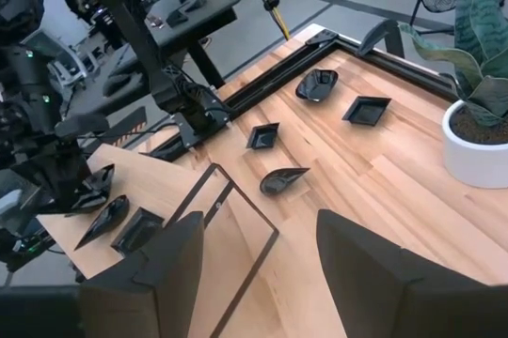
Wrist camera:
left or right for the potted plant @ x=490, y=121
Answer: Right
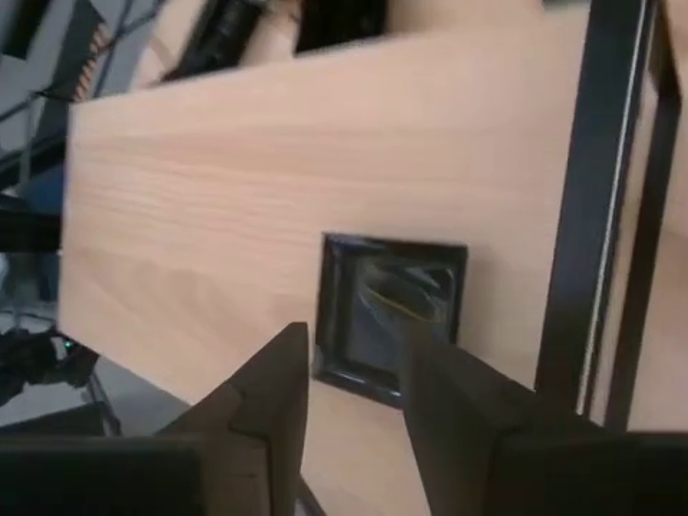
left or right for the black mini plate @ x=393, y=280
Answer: Right
